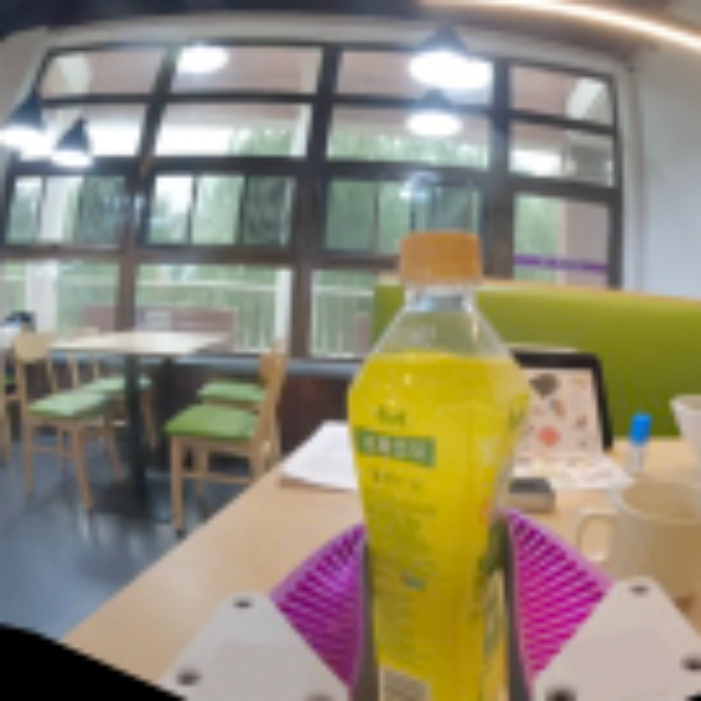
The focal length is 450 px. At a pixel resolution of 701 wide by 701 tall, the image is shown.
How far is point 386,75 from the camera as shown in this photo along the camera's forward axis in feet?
9.719

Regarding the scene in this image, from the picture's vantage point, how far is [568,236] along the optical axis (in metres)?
3.012

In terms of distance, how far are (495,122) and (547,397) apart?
297.3 centimetres

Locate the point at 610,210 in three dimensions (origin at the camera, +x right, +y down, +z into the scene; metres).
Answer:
(1.922, -1.087, 2.914)

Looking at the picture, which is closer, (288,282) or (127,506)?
(127,506)

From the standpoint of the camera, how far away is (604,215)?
295.8cm

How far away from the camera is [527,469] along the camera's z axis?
54.2 centimetres

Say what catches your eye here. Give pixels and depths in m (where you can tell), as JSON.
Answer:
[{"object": "clear plastic bottle", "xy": [438, 501]}, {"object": "green bench", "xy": [662, 345], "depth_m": 1.143}, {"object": "small card", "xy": [558, 412], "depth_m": 0.647}, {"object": "white cup", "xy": [651, 537], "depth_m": 0.223}]

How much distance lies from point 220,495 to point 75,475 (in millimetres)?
943

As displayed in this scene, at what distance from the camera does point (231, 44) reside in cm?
284.9

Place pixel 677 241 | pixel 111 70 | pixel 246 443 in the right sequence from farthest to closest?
pixel 111 70, pixel 677 241, pixel 246 443

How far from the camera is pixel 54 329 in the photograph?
3050mm

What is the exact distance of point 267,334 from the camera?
3.220m

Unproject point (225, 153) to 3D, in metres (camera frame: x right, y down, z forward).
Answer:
(-0.967, -1.416, 3.018)

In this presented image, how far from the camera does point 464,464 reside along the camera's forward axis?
0.105 meters

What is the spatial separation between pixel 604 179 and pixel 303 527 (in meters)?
3.527

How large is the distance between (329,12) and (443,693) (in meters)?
3.685

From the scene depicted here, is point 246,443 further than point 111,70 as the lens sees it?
No
